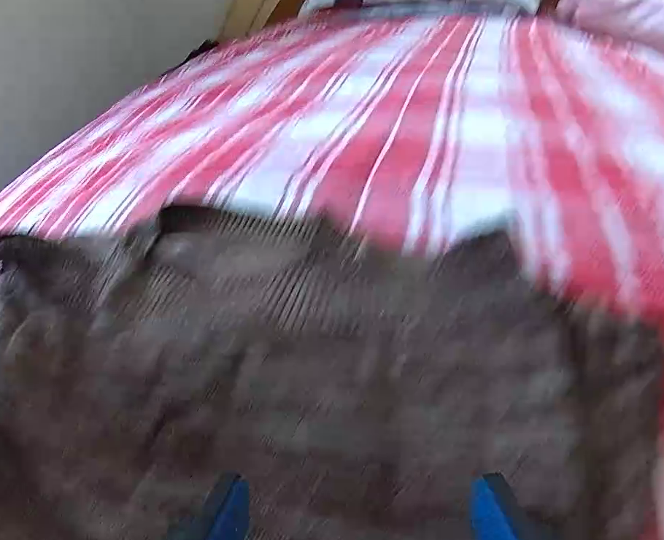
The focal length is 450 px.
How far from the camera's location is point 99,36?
1.574 meters

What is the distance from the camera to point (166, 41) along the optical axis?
1.755 metres

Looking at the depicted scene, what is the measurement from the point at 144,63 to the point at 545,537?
2.276 meters

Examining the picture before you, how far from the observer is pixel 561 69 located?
1.805 feet

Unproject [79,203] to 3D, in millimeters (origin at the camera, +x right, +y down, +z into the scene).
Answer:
(-278, -86, 441)

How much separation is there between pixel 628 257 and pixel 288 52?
850mm

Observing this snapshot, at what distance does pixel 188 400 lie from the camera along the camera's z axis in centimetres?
19.3

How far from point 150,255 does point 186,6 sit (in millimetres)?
1841

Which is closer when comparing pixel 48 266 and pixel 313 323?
pixel 313 323

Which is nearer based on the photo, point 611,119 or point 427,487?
point 427,487

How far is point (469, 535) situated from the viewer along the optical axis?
118 mm

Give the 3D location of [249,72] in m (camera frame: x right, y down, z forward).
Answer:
(-0.157, -0.384, 0.791)

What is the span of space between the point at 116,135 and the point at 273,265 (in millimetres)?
586

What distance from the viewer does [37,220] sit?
0.466 meters

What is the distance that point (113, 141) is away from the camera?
2.119 ft

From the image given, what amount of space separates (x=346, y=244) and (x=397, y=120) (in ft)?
0.771

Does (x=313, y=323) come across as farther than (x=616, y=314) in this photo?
Yes

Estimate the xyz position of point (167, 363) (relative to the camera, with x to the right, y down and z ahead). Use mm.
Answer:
(-85, 45, 216)

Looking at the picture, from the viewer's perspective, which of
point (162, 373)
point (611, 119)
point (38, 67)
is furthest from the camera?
point (38, 67)

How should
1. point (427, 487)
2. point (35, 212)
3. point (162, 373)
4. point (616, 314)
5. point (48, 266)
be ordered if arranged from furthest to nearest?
point (35, 212) > point (48, 266) > point (162, 373) > point (616, 314) > point (427, 487)

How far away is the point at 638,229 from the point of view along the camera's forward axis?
0.236 meters

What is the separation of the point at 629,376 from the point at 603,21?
3.273 ft

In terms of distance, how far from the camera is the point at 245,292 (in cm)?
24.7
